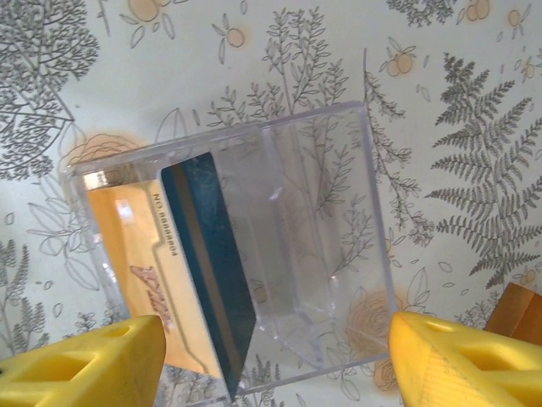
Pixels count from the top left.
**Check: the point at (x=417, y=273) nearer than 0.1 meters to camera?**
nope

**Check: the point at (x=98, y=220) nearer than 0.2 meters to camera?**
yep

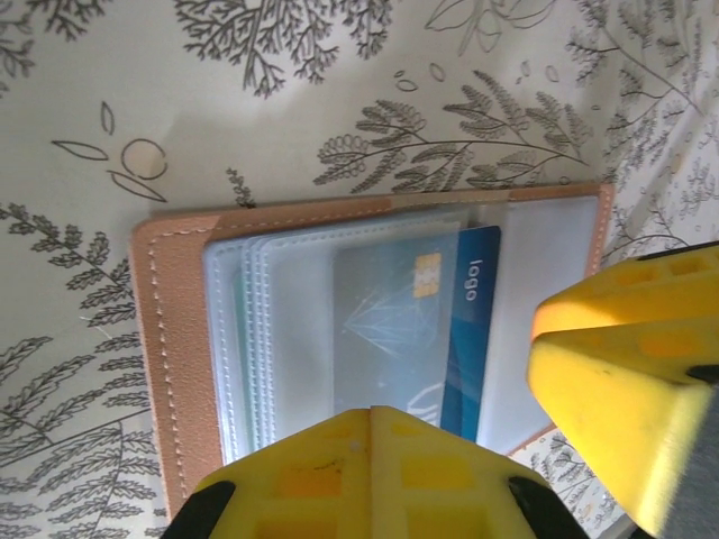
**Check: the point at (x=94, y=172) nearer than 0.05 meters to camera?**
nope

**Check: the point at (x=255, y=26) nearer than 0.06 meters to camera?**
nope

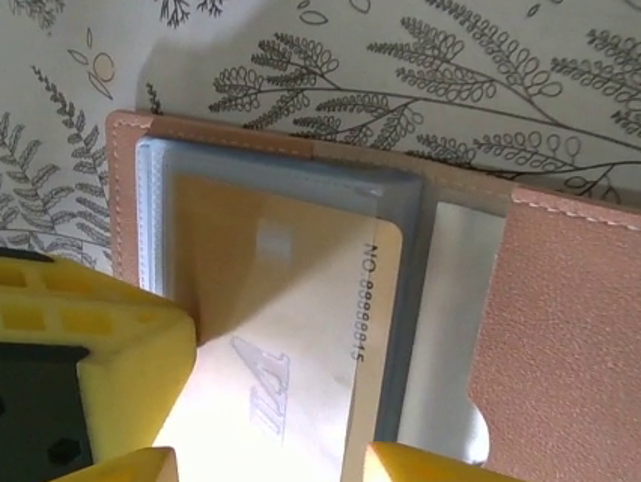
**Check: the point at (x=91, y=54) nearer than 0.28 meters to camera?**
yep

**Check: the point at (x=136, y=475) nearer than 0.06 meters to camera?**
nope

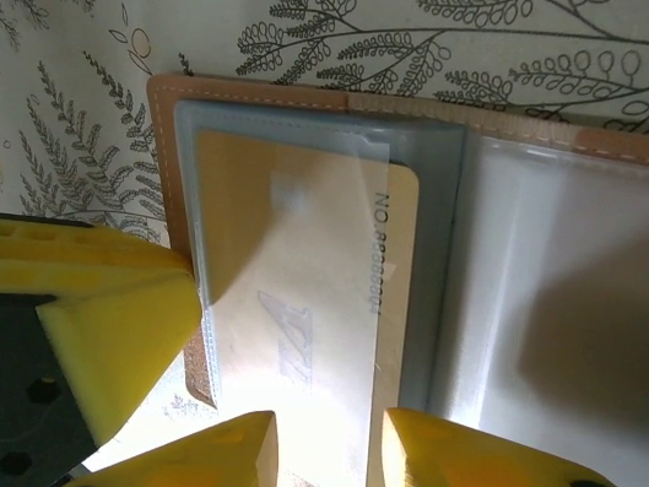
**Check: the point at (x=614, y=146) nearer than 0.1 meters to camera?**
yep

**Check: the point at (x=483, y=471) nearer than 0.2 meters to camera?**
yep

